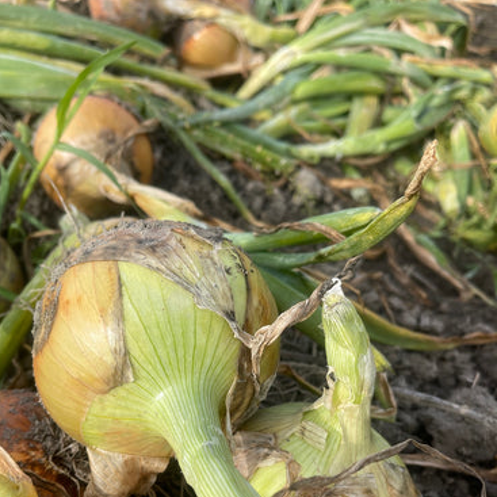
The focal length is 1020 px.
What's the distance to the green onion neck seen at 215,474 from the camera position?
~33.5 cm
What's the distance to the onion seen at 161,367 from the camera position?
~35.7 cm
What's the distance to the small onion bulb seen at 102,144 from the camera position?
~56.0 cm
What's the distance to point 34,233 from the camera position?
~57.0 cm
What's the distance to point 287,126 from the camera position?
~71.4 cm
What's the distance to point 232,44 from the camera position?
~75.8 cm
